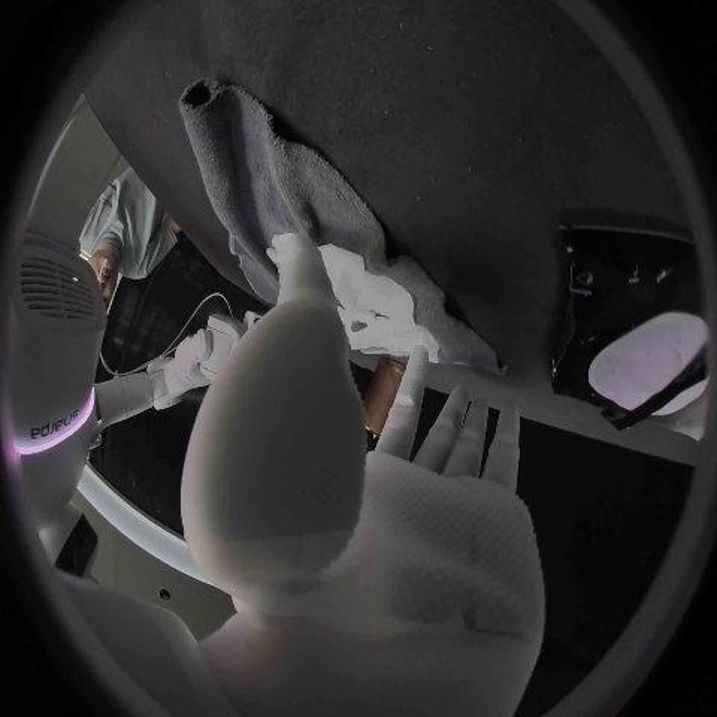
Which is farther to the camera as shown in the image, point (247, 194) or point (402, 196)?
point (247, 194)

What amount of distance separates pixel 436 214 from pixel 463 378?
0.700 feet

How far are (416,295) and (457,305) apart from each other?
1.17 inches

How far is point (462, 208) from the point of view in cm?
6.8

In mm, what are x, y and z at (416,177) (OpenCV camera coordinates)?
(22, -58, 67)

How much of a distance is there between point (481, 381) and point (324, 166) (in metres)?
0.240

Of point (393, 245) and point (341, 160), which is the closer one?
point (341, 160)

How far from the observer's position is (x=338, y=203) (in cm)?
9.6

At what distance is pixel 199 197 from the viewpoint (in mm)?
151

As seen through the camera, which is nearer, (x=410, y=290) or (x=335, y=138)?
(x=335, y=138)

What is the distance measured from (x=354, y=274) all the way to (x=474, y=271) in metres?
0.090

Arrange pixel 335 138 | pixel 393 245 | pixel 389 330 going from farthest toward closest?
1. pixel 389 330
2. pixel 393 245
3. pixel 335 138

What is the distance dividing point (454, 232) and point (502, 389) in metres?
0.191

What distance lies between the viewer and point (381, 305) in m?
0.176

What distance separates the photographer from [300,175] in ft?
0.283

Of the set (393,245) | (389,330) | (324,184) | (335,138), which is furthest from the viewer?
(389,330)

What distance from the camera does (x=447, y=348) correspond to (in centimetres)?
16.7

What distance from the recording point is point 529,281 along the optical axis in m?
0.076

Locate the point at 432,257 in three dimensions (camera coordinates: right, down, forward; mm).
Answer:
(40, -45, 102)

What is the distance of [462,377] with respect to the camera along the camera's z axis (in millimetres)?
247

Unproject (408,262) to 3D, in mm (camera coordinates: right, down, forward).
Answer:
(28, -45, 110)

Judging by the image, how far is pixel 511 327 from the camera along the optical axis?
0.112 meters
